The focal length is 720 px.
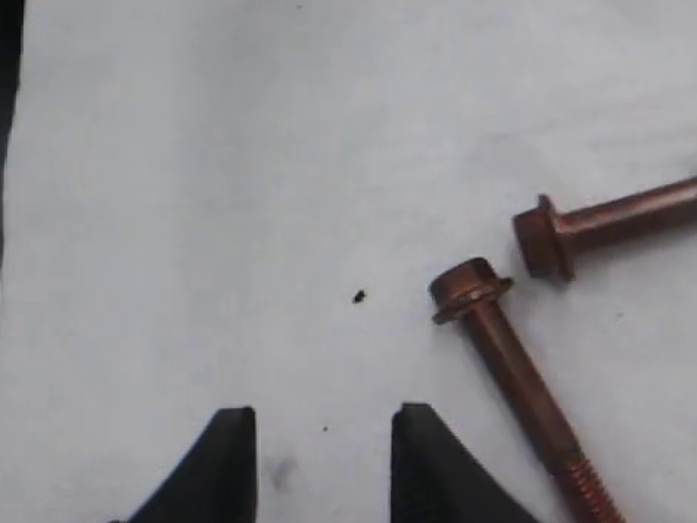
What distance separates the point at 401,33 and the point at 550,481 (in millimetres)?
120

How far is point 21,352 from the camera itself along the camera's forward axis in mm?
220

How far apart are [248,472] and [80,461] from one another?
0.129 m

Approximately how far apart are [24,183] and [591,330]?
177 mm

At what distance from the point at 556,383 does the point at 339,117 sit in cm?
8.9

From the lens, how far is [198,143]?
212 millimetres

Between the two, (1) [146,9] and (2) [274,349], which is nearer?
(2) [274,349]

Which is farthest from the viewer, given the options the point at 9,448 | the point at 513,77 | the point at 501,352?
the point at 9,448

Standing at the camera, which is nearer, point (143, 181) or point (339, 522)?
point (339, 522)

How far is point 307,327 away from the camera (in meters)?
0.192

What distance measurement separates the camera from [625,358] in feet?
0.549

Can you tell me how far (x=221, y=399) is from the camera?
0.197 meters

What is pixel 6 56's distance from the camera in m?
0.240

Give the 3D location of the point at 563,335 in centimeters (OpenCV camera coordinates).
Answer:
(5.0, 1.7, 17.2)

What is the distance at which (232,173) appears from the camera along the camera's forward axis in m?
0.207

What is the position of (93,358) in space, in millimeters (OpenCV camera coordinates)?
(-75, 29, 212)

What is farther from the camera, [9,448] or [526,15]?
[9,448]

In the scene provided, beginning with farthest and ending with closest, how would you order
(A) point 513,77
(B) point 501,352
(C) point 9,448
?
(C) point 9,448 → (A) point 513,77 → (B) point 501,352

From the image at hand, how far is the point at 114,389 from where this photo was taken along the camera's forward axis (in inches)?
8.19

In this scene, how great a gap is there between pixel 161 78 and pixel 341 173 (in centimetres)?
6.9

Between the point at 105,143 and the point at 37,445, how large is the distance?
0.306 ft

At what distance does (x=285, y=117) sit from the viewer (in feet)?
0.670

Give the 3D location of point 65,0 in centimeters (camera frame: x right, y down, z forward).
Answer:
(-9.5, -8.8, 23.7)
